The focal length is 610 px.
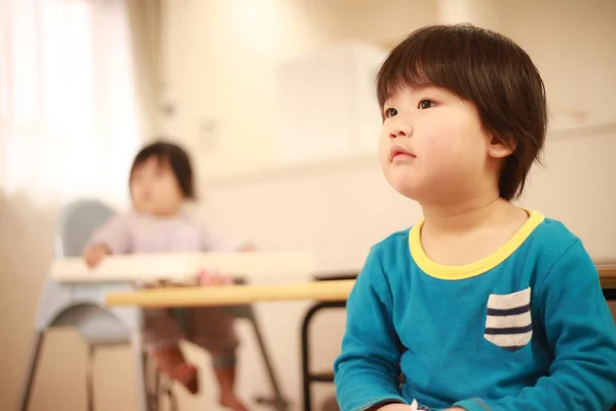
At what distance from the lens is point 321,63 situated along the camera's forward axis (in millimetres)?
1344

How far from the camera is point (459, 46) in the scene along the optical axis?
1.92 feet

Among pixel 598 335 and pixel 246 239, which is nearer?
pixel 598 335

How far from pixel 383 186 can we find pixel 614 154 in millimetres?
364

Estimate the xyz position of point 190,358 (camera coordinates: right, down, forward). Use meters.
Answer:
(-0.25, 0.33, 1.30)

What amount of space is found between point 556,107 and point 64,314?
1.06 meters

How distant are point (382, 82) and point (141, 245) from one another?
820 millimetres

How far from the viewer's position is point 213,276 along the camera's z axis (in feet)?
4.07

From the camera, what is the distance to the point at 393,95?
2.02 ft

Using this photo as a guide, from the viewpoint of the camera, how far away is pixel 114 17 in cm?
148

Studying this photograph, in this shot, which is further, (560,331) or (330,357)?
(330,357)

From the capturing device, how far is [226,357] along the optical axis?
52.5 inches

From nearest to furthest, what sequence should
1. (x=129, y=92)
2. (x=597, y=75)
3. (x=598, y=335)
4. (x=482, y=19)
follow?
(x=598, y=335)
(x=597, y=75)
(x=482, y=19)
(x=129, y=92)

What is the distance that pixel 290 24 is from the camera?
4.83 ft

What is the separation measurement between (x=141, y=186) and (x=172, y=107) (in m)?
0.31

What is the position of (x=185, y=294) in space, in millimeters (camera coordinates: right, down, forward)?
(-196, 142, 969)

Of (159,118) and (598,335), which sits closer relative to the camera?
(598,335)

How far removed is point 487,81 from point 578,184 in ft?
1.17

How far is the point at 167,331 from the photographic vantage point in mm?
1248

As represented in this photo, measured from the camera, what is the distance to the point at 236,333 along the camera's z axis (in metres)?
1.33

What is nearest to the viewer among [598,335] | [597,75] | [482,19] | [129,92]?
[598,335]

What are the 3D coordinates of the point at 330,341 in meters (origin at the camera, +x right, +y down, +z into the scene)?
(0.05, 0.30, 1.36)

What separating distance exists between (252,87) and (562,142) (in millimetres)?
952
